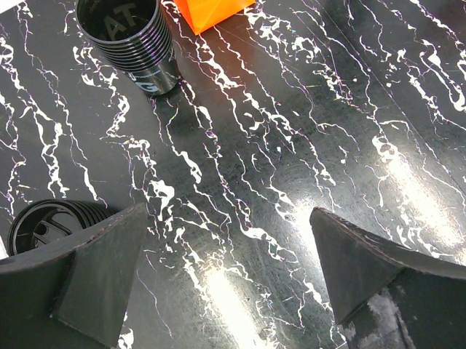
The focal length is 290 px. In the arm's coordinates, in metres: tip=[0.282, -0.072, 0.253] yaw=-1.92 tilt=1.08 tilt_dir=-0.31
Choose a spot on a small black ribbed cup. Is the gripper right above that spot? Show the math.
Small black ribbed cup: at (128, 29)
Going straight down, the gripper lands at: (242, 230)
Gap right in the picture ≈ -0.148 m
Gap up in the picture ≈ 0.251 m
Picture right, in the arm's axes = (cos(yaw), sin(yaw)) = (cos(-1.92), sin(-1.92)) = (-0.342, -0.940)
Picture up, in the arm's axes = (-sin(yaw), cos(yaw)) = (0.940, -0.342)
Move = gap right × picture right + gap up × picture up = -0.148 × (-0.342, -0.940) + 0.251 × (0.940, -0.342) = (0.287, 0.053) m
Target = tip + move = (0.282, -0.072) + (0.287, 0.053) = (0.569, -0.019) m
Distance to move = √(0.287² + 0.053²) = 0.292 m
Lined up (within 0.02 m)? 0.292 ≥ 0.02, so no
